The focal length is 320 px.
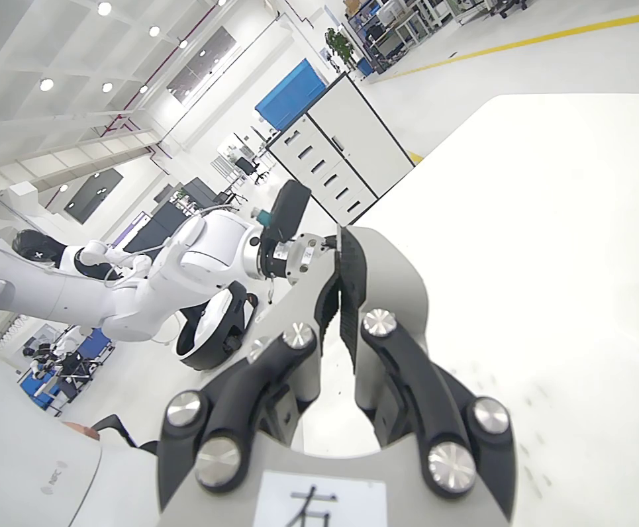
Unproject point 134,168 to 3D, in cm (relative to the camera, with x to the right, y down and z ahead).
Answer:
(-353.7, -185.6, 592.2)

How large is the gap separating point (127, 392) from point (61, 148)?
4.512 meters

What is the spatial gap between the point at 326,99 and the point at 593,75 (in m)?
1.600

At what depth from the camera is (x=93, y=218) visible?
5.873 metres

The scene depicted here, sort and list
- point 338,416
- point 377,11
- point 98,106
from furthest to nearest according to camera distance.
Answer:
point 98,106 → point 377,11 → point 338,416

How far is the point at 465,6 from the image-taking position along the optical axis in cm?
440.9

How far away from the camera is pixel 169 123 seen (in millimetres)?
6034

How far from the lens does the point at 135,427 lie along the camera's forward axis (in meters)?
2.792

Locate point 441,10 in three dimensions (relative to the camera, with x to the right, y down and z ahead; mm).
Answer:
(2113, -4341, 4944)

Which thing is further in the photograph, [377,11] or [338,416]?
[377,11]

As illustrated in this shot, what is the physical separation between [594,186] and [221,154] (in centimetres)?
645.8

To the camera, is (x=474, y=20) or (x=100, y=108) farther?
(x=100, y=108)

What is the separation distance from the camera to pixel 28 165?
4668 mm

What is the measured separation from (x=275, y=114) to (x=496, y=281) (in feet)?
6.976

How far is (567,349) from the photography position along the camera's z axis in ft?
0.800

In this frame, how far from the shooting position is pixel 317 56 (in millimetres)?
5953

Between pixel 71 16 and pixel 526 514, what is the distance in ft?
18.659

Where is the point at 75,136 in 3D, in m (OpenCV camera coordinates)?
(-4.409, -2.311, 5.436)

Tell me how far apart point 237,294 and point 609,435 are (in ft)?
8.108

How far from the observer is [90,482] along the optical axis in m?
0.370

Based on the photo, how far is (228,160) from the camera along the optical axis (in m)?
5.996

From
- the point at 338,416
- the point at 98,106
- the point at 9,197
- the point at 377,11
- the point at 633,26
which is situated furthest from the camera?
the point at 98,106

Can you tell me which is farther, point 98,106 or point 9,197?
point 98,106
